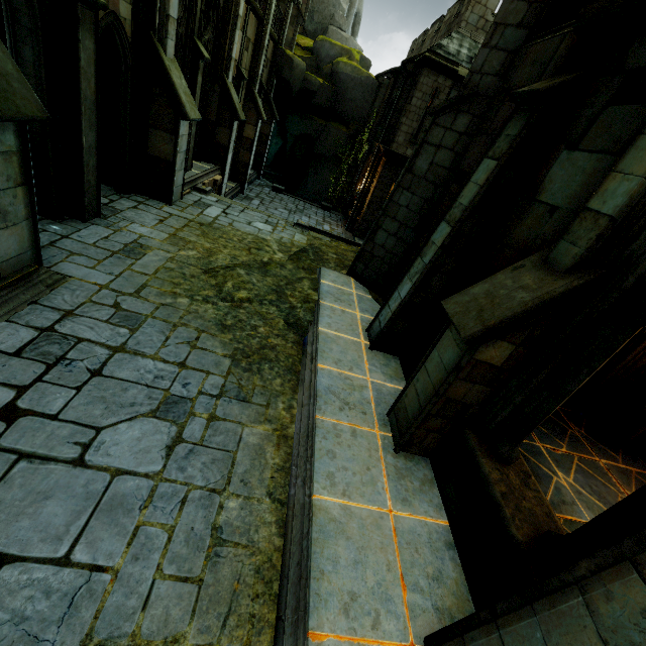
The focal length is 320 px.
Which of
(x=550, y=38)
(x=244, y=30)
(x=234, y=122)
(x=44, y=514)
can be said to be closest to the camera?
(x=44, y=514)

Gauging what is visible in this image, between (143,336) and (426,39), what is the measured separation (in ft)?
94.0

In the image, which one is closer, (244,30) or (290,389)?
(290,389)

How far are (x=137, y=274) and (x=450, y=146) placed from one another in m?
6.91

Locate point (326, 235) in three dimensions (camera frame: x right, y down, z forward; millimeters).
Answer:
(137, -3398, 12570)

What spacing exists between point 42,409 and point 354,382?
4061 mm

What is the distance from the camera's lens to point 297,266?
29.2 feet

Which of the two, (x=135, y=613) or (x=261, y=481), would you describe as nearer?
(x=135, y=613)

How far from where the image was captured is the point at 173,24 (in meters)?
7.88

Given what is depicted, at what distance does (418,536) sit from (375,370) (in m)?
2.73

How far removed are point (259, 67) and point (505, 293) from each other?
66.7ft

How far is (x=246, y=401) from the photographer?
15.3 feet

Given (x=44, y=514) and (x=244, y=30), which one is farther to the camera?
(x=244, y=30)

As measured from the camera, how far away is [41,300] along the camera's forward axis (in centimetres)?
488

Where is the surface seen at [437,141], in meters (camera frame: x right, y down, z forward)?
(2.48, -3.92, 6.99)

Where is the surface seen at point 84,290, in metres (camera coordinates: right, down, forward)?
(-3.97, -0.55, 5.38)

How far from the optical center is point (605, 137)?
352 centimetres

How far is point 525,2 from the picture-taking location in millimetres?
5641

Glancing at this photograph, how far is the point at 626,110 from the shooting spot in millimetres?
3367

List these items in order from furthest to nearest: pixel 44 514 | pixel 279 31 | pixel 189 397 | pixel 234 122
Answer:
pixel 279 31 → pixel 234 122 → pixel 189 397 → pixel 44 514

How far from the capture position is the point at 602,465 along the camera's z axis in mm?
4867

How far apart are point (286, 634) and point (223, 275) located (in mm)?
6094

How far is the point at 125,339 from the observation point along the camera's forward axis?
190 inches
